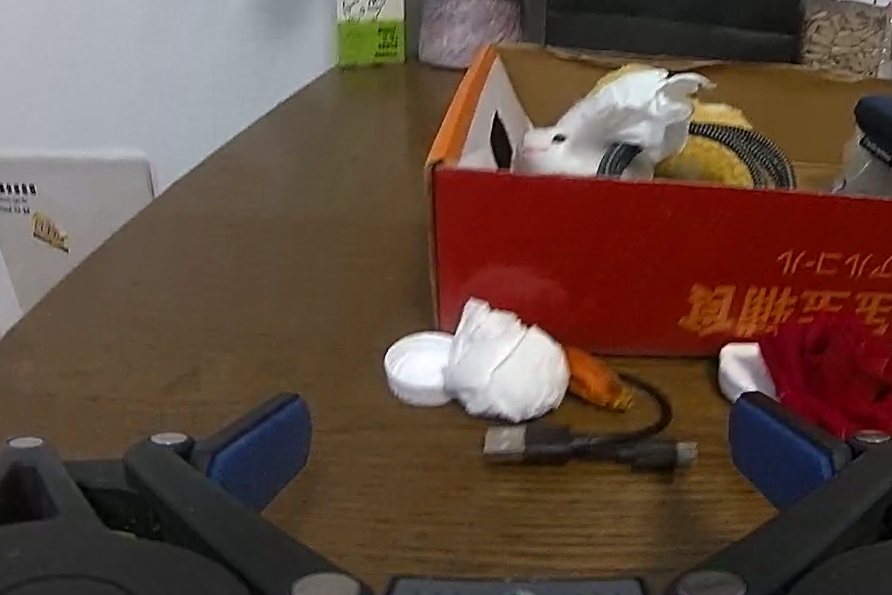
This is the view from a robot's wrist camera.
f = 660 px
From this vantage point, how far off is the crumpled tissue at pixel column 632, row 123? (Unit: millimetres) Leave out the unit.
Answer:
280
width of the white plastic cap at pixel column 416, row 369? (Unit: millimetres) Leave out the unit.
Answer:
21
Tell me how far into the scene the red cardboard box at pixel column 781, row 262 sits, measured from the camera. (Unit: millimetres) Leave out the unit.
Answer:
214
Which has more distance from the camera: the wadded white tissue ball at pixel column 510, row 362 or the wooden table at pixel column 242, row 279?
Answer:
wooden table
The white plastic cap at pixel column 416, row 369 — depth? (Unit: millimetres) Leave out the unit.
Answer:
214
